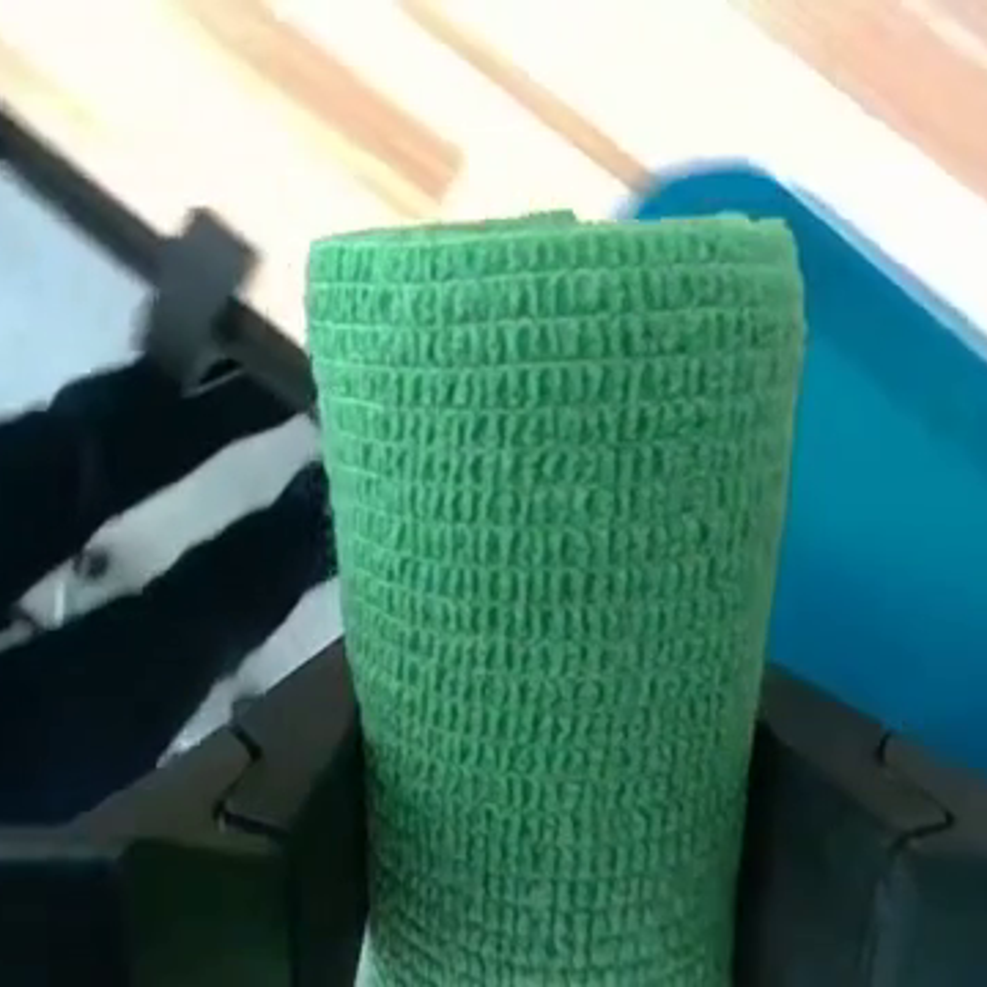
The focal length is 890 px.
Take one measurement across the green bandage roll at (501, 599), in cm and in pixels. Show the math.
Physical size ≈ 3.6 cm
Endpoints: (344, 599), (771, 599)
Size in the image = 771 - 344 = 427 px
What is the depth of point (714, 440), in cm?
6.6
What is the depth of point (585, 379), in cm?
6.3
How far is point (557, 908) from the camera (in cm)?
7.3
